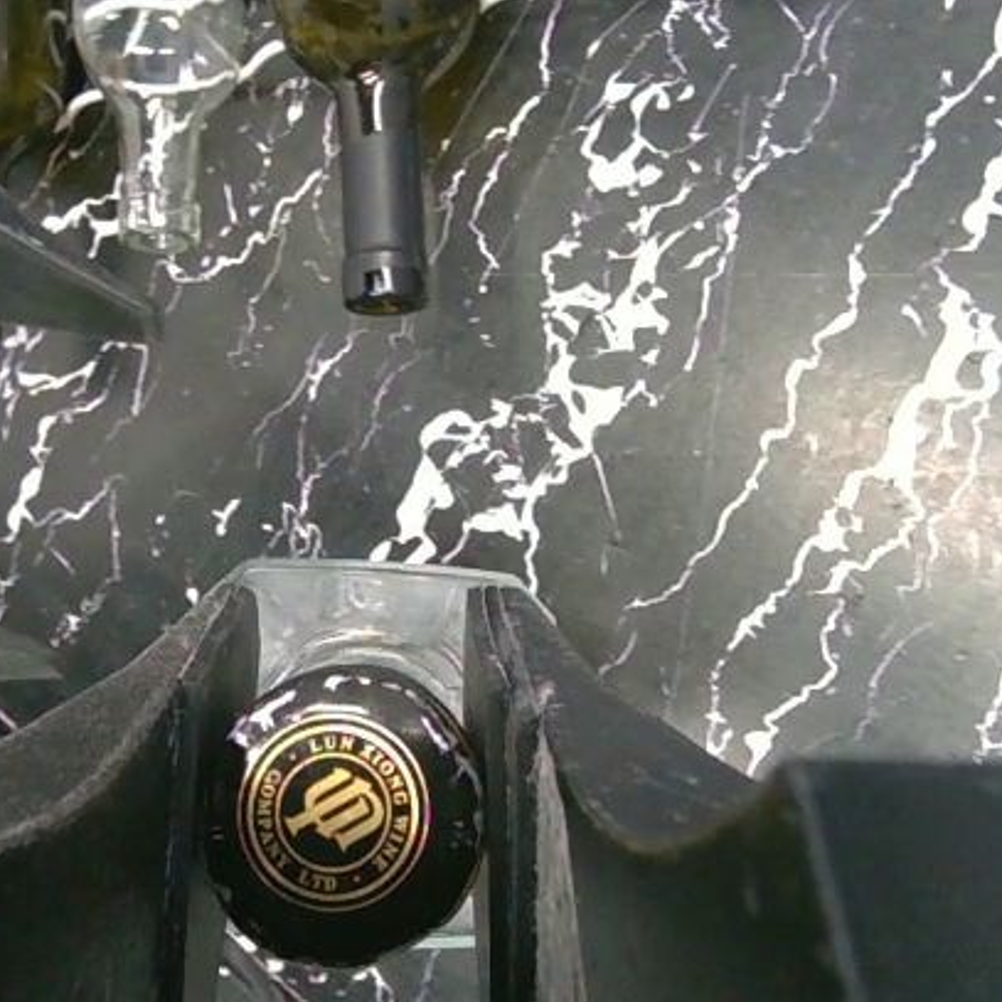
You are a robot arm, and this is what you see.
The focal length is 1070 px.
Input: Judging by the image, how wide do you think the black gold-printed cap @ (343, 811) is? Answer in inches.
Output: 1.1 in, roughly.
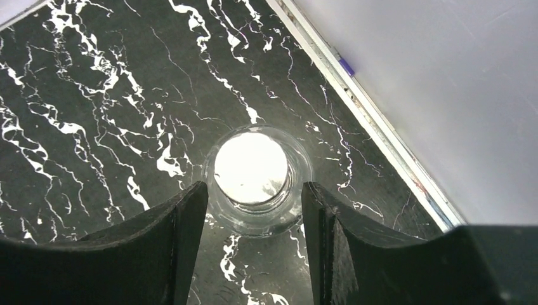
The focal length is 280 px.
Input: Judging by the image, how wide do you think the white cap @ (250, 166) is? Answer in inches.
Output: 1.2 in, roughly.
